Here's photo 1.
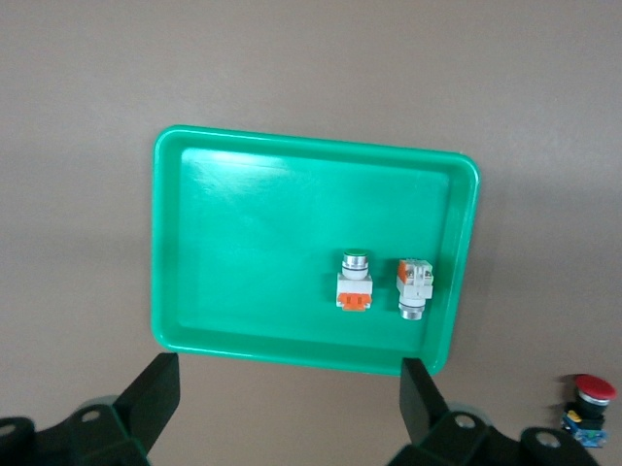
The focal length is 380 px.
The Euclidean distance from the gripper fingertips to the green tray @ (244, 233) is 27.7 centimetres.
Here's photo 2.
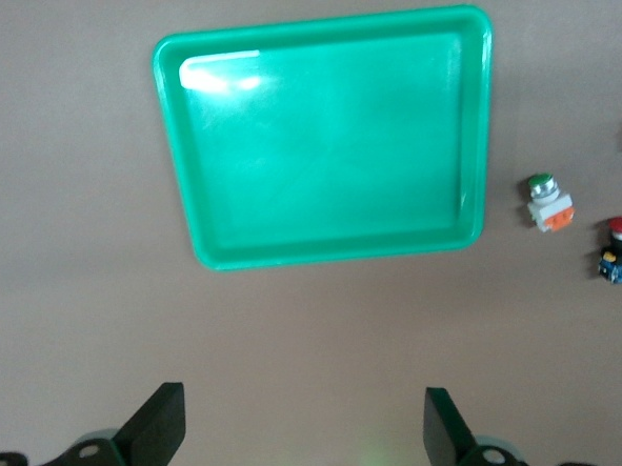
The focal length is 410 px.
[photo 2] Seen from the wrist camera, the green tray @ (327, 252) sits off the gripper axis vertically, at 3.8 centimetres up.
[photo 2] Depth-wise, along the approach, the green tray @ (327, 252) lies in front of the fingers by 32.7 centimetres.
